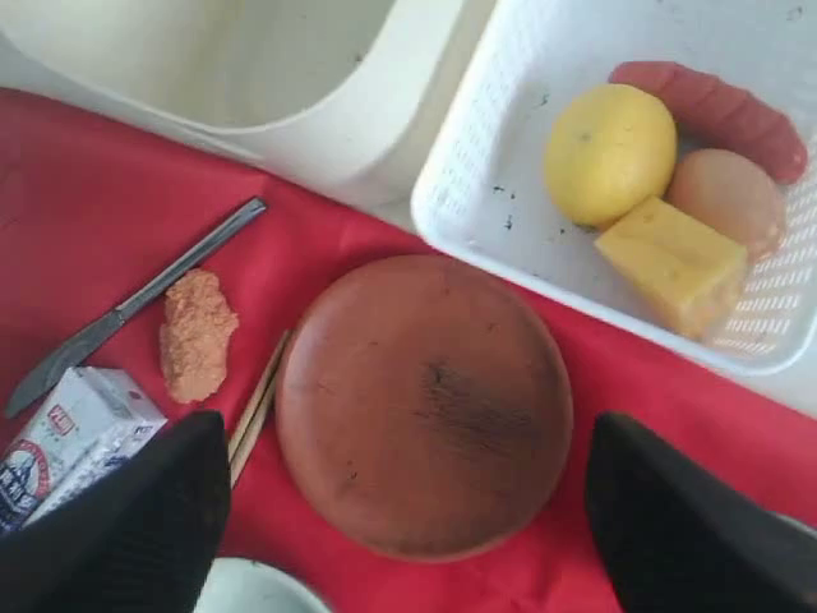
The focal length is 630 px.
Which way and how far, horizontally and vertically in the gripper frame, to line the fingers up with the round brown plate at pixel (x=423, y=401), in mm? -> 9 millimeters right, 95 millimeters down
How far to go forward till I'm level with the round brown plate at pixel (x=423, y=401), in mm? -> about 176 millimeters
